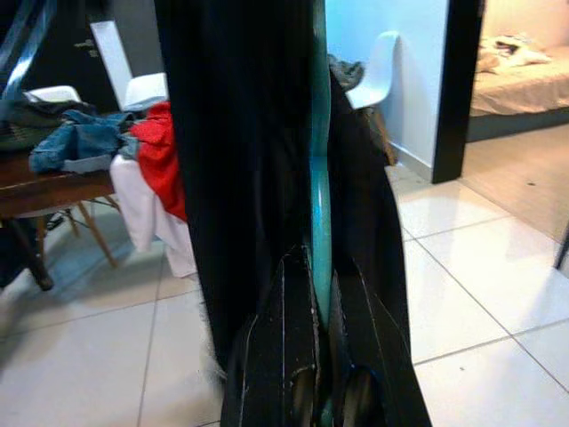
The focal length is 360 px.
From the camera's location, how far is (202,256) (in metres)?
0.128

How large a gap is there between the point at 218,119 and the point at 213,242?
1.66 inches

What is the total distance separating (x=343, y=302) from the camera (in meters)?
0.074

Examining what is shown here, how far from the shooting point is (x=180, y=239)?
803 millimetres

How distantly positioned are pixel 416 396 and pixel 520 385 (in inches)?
41.43

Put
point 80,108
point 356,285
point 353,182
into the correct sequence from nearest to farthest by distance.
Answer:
point 356,285, point 353,182, point 80,108

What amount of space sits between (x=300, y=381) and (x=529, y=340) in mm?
1165

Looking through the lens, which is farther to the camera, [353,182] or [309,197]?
[353,182]

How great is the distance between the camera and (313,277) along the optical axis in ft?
0.265

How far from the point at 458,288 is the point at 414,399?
1.253 metres

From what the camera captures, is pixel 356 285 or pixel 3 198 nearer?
pixel 356 285

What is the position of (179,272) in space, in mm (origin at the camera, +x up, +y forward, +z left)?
(-138, 833, 246)

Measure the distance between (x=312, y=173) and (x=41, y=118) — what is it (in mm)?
1107

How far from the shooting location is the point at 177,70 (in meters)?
0.112

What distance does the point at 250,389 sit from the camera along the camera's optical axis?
0.061m

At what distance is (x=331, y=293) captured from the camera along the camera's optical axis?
80 mm

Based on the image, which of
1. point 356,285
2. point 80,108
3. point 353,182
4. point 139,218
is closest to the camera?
point 356,285

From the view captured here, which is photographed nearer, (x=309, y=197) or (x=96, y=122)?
(x=309, y=197)

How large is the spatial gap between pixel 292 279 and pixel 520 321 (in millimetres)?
1185

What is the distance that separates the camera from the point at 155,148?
73.6 centimetres

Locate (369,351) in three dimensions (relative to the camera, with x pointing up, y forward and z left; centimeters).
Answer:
(-2.5, 6.6, -1.5)

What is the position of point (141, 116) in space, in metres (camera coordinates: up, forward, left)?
(0.278, 1.033, 0.414)

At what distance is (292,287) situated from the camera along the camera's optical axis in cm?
7.8
